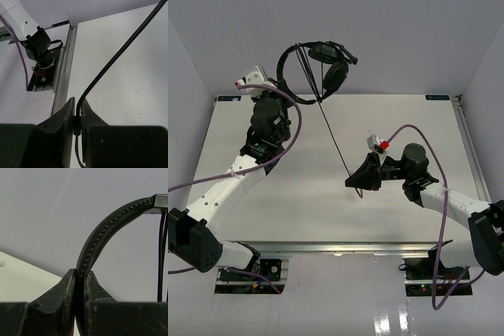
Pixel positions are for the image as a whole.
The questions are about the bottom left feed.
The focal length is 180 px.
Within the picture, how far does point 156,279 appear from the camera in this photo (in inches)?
24.75

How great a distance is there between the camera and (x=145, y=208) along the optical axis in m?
0.13

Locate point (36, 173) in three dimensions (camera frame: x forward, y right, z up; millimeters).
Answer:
(459, -123, 205)

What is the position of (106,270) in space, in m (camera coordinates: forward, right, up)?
(0.633, 0.081, -0.066)

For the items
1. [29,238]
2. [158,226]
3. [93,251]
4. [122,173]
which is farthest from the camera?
[29,238]

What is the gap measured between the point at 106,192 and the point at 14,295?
1.325 ft

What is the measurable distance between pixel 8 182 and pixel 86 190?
0.696 feet

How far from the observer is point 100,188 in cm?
46.5

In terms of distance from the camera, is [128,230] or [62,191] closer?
[62,191]

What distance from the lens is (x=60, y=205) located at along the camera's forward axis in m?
0.51

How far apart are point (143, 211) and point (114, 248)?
43.9cm

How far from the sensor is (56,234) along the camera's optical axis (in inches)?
22.38

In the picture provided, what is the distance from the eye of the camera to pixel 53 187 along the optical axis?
0.48 meters

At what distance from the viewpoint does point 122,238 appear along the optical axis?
547 millimetres

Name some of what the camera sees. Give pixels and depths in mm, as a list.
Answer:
- padded headband [102, 235]: 126 mm

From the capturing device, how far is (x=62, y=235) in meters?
0.57

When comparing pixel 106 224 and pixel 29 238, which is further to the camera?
pixel 29 238

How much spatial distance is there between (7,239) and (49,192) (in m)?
0.23
